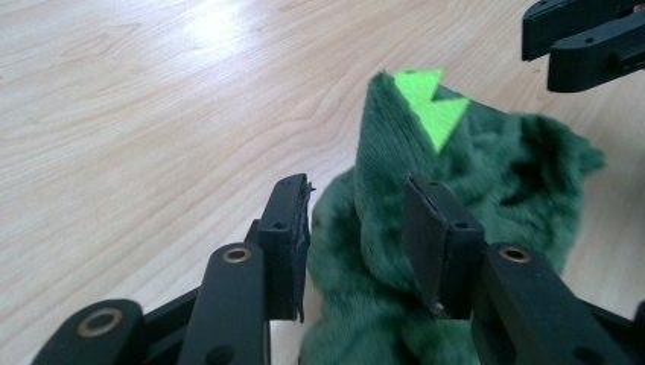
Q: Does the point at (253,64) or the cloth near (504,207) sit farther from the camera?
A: the point at (253,64)
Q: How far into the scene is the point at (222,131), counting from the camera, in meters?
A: 0.225 m
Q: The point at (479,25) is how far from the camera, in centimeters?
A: 33.6 cm
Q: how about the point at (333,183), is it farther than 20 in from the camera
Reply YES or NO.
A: NO
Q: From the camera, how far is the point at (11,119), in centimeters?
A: 20.7 cm
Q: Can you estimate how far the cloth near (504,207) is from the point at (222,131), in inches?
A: 6.9 in
